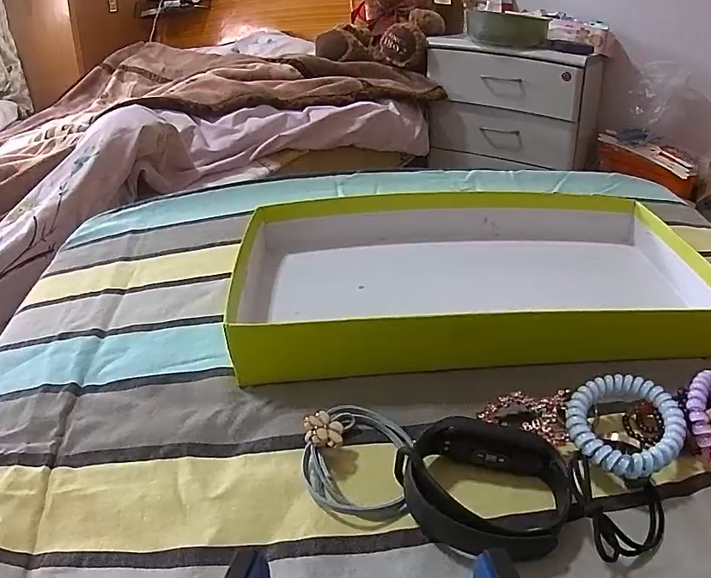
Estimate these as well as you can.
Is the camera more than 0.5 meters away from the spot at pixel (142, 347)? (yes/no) no
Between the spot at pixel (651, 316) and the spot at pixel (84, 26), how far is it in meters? 2.460
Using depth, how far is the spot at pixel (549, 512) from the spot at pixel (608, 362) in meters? 0.104
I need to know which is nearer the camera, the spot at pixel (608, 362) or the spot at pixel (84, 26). spot at pixel (608, 362)
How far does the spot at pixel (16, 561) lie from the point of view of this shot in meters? 0.159
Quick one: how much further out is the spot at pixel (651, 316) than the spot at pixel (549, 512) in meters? 0.056
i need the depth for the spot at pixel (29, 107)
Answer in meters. 2.236
